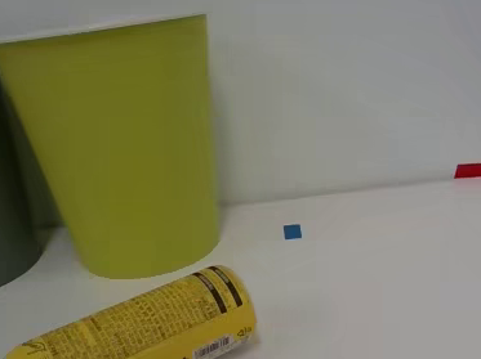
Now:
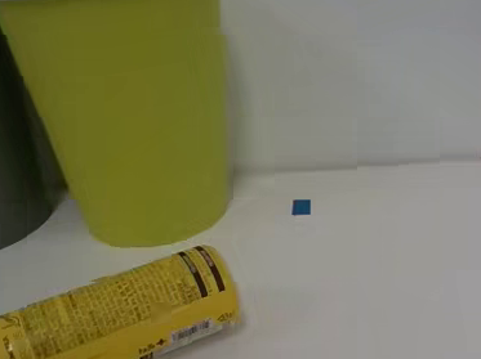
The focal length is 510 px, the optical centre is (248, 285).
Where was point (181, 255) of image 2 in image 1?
[196, 275]
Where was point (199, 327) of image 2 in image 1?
[220, 343]
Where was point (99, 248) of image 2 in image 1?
[98, 282]
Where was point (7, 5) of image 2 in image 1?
[6, 48]
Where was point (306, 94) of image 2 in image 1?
[286, 127]
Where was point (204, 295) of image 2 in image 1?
[223, 311]
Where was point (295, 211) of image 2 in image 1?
[287, 236]
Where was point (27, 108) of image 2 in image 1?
[18, 150]
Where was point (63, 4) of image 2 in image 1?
[68, 44]
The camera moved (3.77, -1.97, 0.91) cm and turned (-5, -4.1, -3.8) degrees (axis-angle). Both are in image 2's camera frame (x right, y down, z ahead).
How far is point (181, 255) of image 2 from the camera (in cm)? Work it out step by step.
Same point in image 1: (196, 275)
Lens distortion: small
Without the rotation = (196, 275) rotated by (5, 4.1, 3.8) degrees = (235, 228)
Shift in x = 235 - 181 = 54 px
Pixels from centre = 235 - 248 = -13 px
Depth = (focal length × move right - pixels from centre × move ahead) / shift = (510 × 3.77 - (-13) × 0.91) / 54 = (1922.7 - (-11.83)) / 54 = 1934.53 / 54 = 35.8 cm
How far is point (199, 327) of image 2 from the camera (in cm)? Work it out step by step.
Same point in image 1: (220, 343)
Lens distortion: small
Without the rotation = (220, 343) rotated by (5, 4.1, 3.8) degrees = (254, 297)
Shift in x = 254 - 199 = 55 px
Pixels from centre = 254 - 248 = 6 px
Depth = (focal length × move right - pixels from centre × move ahead) / shift = (510 × 3.77 - 6 × 0.91) / 55 = (1922.7 - 5.46) / 55 = 1917.24 / 55 = 34.9 cm
